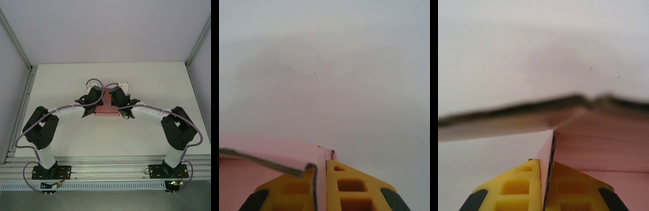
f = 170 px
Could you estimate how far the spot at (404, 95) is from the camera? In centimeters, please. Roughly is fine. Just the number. 22
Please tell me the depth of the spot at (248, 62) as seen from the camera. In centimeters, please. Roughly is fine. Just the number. 26
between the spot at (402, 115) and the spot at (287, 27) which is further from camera spot at (287, 27)
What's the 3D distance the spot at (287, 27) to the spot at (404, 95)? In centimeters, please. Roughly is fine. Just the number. 22
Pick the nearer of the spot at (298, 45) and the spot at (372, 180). spot at (372, 180)
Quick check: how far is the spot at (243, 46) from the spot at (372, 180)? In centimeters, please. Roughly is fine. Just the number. 29
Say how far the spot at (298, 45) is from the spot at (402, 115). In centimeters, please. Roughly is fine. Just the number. 18
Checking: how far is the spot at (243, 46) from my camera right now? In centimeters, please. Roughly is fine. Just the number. 28
